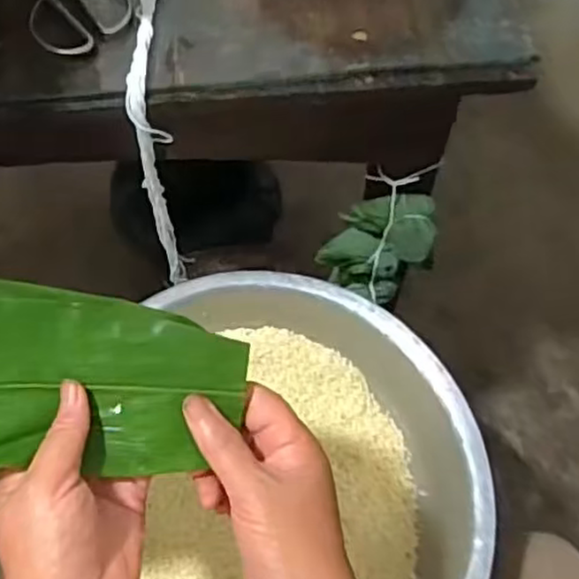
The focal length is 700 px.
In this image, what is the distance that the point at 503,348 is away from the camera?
135.7cm

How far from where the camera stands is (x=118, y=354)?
0.386m

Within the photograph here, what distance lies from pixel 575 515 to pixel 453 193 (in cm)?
61.7

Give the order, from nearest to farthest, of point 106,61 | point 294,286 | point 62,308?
point 62,308
point 106,61
point 294,286

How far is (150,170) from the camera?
1.834 feet

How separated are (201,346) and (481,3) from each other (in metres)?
0.354

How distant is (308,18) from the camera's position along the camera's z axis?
0.547m

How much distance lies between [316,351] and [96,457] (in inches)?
13.51

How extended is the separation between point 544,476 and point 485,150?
61.1 centimetres

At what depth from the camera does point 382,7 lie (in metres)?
0.554

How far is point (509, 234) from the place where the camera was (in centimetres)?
140.2

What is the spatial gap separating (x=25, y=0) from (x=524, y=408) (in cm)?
104.0

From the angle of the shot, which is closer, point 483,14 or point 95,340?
point 95,340

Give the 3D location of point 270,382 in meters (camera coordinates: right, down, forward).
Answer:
(-0.021, 0.087, 0.685)

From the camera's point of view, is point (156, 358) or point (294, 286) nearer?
point (156, 358)

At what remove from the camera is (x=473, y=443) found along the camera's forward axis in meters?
0.602

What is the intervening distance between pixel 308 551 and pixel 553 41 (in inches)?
58.75

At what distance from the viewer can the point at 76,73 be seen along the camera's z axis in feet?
1.676

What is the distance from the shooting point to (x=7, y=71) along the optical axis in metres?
0.515

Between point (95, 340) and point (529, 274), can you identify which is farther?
point (529, 274)

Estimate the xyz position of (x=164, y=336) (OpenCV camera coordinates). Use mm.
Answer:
(-71, 26, 392)

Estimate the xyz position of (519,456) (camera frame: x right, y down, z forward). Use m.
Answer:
(0.366, 0.269, 1.244)

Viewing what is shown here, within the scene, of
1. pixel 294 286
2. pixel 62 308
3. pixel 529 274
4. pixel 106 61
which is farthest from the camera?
pixel 529 274
